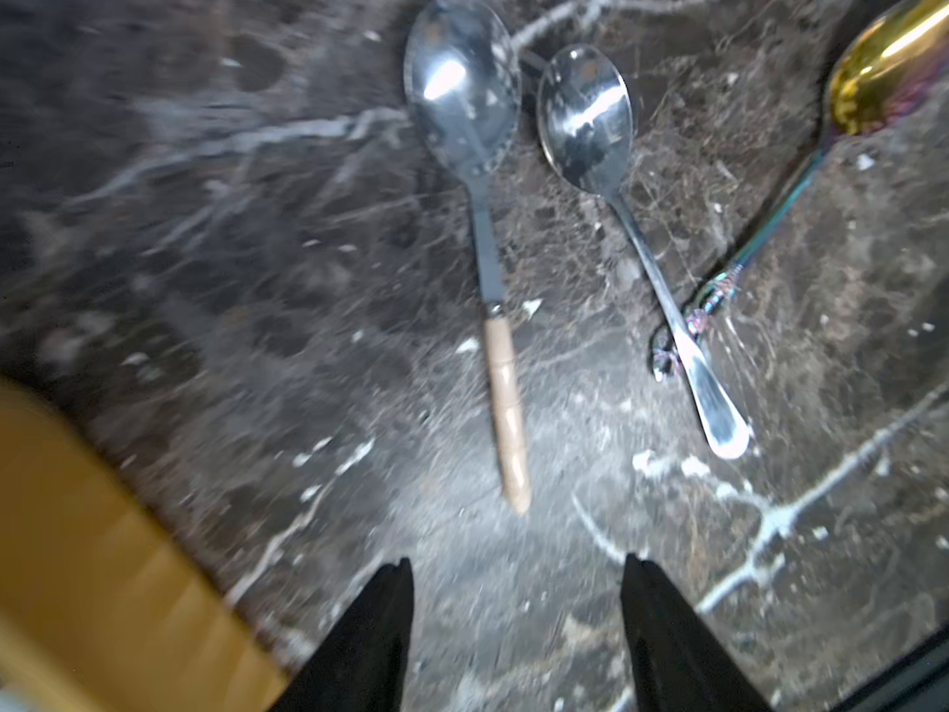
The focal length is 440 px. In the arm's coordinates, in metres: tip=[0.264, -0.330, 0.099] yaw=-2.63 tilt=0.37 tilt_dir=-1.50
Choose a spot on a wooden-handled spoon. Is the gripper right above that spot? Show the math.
Wooden-handled spoon: pixel (505, 398)
Spot straight below the gripper: (478, 435)
Error right in the image ~ 0.011 m
Error up in the image ~ 0.016 m
Image right, in the arm's axes = (cos(yaw), sin(yaw)) = (cos(-2.63), sin(-2.63)) = (-0.872, -0.490)
Image up, in the arm's axes = (-sin(yaw), cos(yaw)) = (0.490, -0.872)
Move = error right * image right + error up * image up = 0.011 * (-0.872, -0.490) + 0.016 * (0.490, -0.872) = (-0.002, -0.019) m
Goal = tip + move = (0.264, -0.330) + (-0.002, -0.019) = (0.262, -0.349) m
Length of the move = sqrt((-0.002)**2 + (-0.019)**2) = 0.019 m
Lined up (within 0.02 m)? 0.019 < 0.02, so yes
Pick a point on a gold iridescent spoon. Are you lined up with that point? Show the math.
Gold iridescent spoon: pixel (890, 67)
Spot straight below the gripper: (478, 435)
Error right in the image ~ 0.155 m
Error up in the image ~ 0.132 m
Image right, in the arm's axes = (cos(yaw), sin(yaw)) = (cos(-2.63), sin(-2.63)) = (-0.872, -0.490)
Image up, in the arm's axes = (-sin(yaw), cos(yaw)) = (0.490, -0.872)
Move = error right * image right + error up * image up = 0.155 * (-0.872, -0.490) + 0.132 * (0.490, -0.872) = (-0.070, -0.191) m
Goal = tip + move = (0.264, -0.330) + (-0.070, -0.191) = (0.194, -0.521) m
Length of the move = sqrt((-0.070)**2 + (-0.191)**2) = 0.203 m
Lined up (within 0.02 m)? 0.203 >= 0.02, so no
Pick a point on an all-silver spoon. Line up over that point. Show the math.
All-silver spoon: pixel (585, 122)
Spot straight below the gripper: (478, 435)
Error right in the image ~ 0.039 m
Error up in the image ~ 0.111 m
Image right, in the arm's axes = (cos(yaw), sin(yaw)) = (cos(-2.63), sin(-2.63)) = (-0.872, -0.490)
Image up, in the arm's axes = (-sin(yaw), cos(yaw)) = (0.490, -0.872)
Move = error right * image right + error up * image up = 0.039 * (-0.872, -0.490) + 0.111 * (0.490, -0.872) = (0.020, -0.116) m
Goal = tip + move = (0.264, -0.330) + (0.020, -0.116) = (0.284, -0.446) m
Length of the move = sqrt(0.020**2 + (-0.116)**2) = 0.118 m
Lined up already (within 0.02 m)? 0.118 >= 0.02, so no
